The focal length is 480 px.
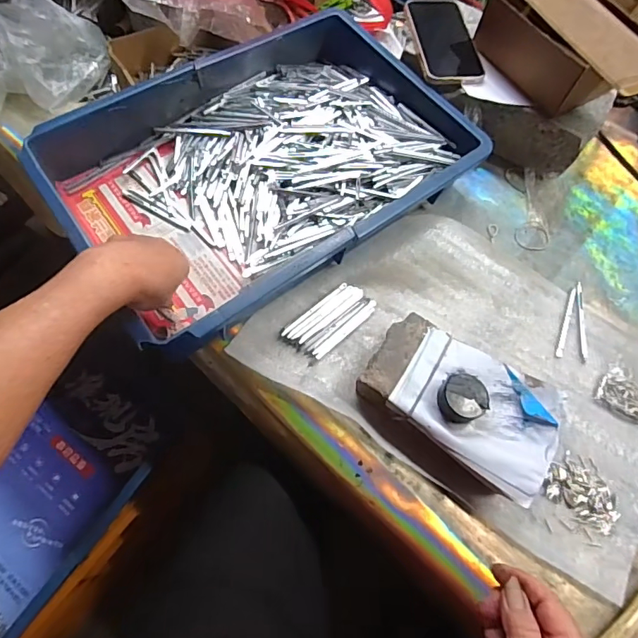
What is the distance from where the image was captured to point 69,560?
1.860 ft

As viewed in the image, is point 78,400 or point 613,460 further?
point 78,400

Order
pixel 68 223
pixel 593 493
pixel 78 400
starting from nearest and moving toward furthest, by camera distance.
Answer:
pixel 68 223, pixel 593 493, pixel 78 400

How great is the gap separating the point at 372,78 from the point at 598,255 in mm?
346

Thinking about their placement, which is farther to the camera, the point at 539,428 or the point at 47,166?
the point at 47,166

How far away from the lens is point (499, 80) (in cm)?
54.5

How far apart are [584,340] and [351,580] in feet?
1.111

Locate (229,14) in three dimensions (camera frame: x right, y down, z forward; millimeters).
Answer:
(-110, -374, 546)

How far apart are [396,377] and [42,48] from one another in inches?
22.47

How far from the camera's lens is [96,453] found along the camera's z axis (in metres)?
0.674

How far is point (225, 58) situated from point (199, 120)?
77 mm

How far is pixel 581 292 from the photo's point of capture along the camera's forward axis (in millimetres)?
541

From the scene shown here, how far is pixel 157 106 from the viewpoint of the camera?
1.706 ft

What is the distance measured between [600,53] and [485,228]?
0.208 meters

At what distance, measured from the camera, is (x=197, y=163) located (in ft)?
1.740

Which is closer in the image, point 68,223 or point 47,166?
point 68,223

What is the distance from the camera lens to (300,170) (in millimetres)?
522

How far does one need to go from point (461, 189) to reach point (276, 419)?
356mm

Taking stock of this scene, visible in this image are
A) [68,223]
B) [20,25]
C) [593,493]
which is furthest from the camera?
[20,25]

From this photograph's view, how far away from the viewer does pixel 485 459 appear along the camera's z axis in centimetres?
42.3

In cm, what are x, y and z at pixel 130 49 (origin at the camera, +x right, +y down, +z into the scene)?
(-23.6, -33.7, 55.7)

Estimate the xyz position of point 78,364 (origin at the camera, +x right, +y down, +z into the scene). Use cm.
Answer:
(-36.0, 6.4, 71.3)

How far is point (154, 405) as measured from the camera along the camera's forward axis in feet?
2.307
